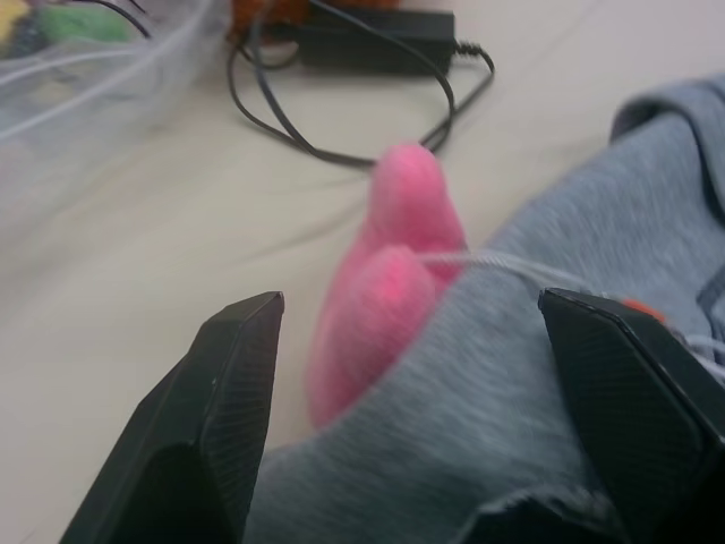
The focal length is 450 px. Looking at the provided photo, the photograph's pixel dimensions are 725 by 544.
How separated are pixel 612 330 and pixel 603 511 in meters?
0.030

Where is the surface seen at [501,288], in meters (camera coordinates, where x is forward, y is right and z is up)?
(0.109, 0.034, -0.003)

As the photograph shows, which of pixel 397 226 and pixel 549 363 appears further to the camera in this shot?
pixel 397 226

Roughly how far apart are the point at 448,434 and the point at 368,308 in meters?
0.030

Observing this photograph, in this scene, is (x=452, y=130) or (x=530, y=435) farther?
(x=452, y=130)

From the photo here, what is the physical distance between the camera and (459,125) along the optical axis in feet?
0.942

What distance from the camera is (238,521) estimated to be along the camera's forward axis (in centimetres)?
6.7

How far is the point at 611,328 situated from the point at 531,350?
2.7 cm

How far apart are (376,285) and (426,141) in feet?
0.620

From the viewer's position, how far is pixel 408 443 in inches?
3.31

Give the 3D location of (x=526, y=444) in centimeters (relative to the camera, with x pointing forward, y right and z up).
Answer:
(8.3, 3.1, -3.2)

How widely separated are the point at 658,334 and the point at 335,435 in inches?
2.30

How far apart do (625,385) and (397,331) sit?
0.043 metres

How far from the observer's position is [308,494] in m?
0.084

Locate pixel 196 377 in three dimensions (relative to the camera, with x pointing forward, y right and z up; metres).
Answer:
(0.064, -0.024, -0.015)

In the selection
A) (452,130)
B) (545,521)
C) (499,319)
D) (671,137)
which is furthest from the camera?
(452,130)

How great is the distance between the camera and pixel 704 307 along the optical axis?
0.145 m

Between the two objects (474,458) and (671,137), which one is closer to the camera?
(474,458)

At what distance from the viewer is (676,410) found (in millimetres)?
60

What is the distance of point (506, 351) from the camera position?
98 mm

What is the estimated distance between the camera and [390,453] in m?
0.084

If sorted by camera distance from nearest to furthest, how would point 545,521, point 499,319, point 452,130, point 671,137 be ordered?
1. point 545,521
2. point 499,319
3. point 671,137
4. point 452,130

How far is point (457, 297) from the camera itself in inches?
4.04
